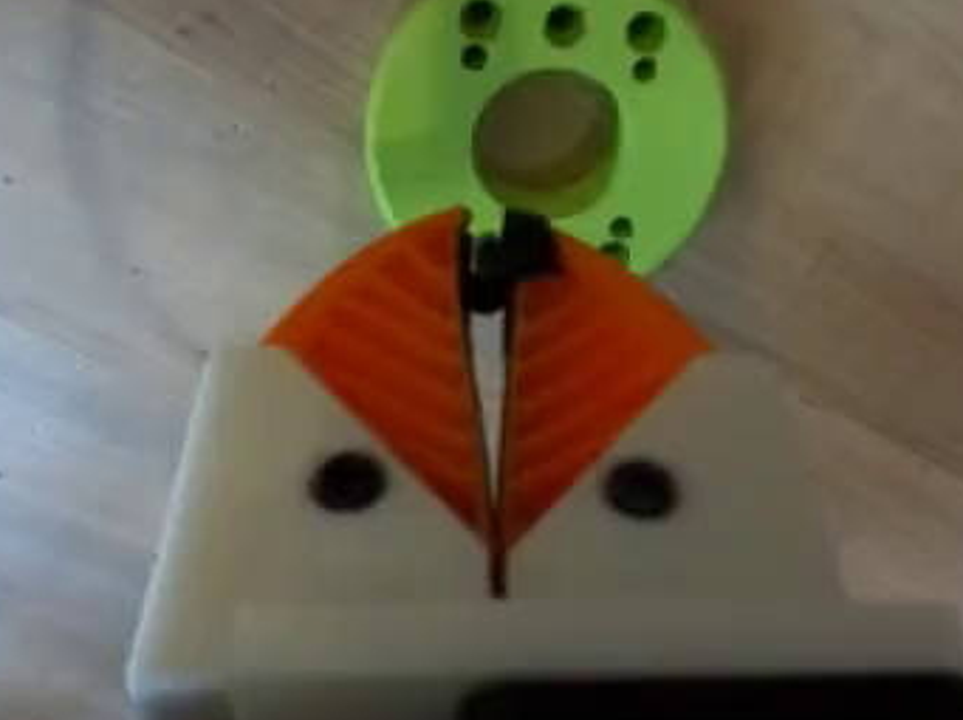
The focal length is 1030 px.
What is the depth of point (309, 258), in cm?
28.3
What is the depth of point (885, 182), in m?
0.284
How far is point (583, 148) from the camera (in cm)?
26.7
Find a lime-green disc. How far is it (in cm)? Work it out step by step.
Pixel: (546, 12)
Edge pixels: (378, 65), (727, 133)
Size in pixels = sqrt((727 - 378)^2 + (133 - 65)^2) = 356 px
True size ≈ 8.7 cm
Distance = focal length * true size / size in pixels = 1030 * 8.7 / 356 = 25.2 cm
